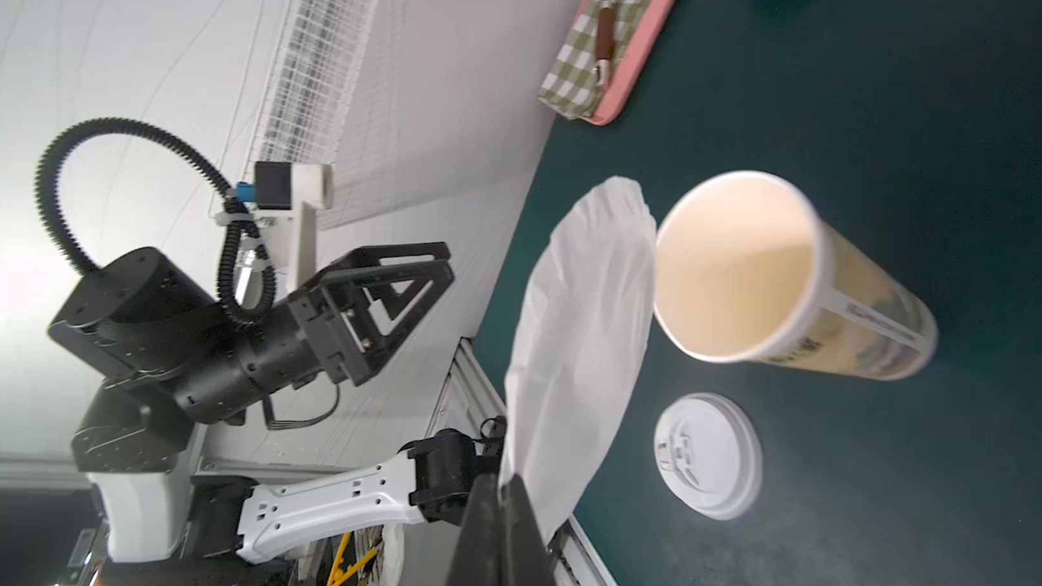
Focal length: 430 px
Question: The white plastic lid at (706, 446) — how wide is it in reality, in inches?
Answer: around 3.2 in

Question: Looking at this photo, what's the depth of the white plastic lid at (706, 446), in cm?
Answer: around 34.7 cm

